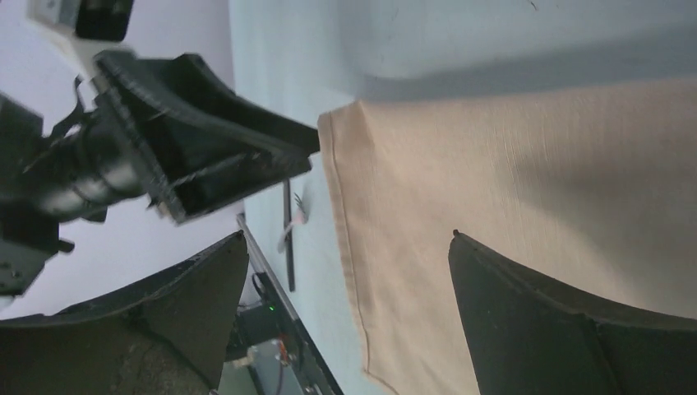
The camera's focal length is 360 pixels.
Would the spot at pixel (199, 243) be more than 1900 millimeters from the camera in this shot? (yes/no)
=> no
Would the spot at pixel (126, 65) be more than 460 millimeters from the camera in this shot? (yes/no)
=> no
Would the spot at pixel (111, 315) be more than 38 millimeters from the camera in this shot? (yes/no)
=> yes
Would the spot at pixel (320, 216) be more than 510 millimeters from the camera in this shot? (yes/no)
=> no
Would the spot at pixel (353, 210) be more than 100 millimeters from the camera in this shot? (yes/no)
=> yes
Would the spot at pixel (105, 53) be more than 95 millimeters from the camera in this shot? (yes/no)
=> yes
